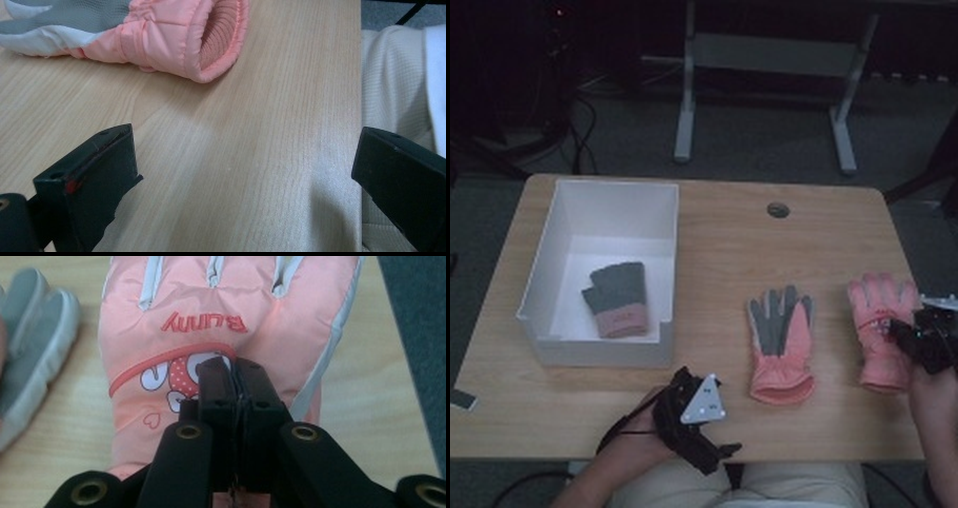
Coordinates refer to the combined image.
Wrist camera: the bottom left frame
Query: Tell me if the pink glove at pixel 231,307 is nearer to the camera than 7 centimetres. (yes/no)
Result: No.
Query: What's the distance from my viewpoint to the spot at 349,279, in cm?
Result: 13.5 centimetres.
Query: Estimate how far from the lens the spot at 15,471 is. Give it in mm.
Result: 175 millimetres.
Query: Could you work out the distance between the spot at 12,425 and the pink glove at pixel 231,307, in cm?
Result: 14.5 centimetres.
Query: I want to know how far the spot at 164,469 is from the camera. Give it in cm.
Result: 6.1 centimetres.
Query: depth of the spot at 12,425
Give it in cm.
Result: 17.1 centimetres.
